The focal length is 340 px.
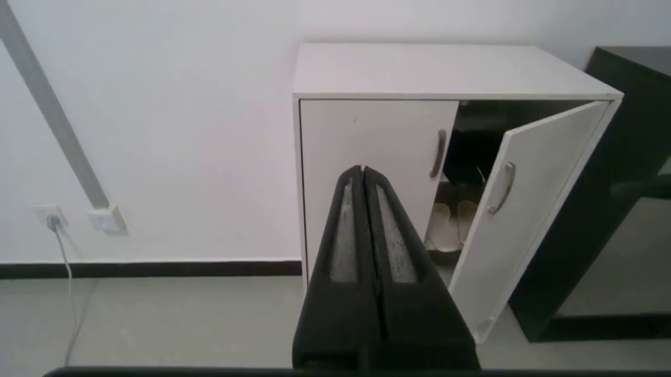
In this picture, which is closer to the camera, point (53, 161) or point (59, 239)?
point (53, 161)

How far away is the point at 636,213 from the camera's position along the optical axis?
0.639 meters

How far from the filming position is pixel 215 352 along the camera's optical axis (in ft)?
3.046

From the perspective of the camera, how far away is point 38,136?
30.61 inches

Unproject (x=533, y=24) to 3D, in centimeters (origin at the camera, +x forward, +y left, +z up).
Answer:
(67.8, -39.7, 33.7)

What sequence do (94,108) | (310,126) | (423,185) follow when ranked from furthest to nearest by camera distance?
(94,108) > (423,185) > (310,126)

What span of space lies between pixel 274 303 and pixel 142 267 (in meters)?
0.420

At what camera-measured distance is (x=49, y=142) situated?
78.7 centimetres

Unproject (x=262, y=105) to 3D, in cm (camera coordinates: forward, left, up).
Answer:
(75.2, 15.4, 19.3)

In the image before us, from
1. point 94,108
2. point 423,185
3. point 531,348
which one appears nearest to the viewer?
point 423,185

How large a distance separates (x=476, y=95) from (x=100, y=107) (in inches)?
29.56

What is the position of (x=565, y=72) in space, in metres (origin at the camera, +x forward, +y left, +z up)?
(0.562, -0.383, 0.200)

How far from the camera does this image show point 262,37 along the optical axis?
0.668 meters

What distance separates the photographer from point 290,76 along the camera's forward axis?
71.0 cm

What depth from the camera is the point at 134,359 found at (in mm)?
891

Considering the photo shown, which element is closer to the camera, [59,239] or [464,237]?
[464,237]

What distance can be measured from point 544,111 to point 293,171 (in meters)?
0.548

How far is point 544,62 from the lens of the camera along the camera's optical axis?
611 millimetres

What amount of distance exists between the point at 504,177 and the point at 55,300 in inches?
49.24

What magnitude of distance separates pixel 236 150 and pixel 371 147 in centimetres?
41.3

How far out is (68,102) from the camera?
730 millimetres

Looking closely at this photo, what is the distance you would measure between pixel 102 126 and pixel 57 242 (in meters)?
0.461

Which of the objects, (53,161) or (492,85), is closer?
(492,85)
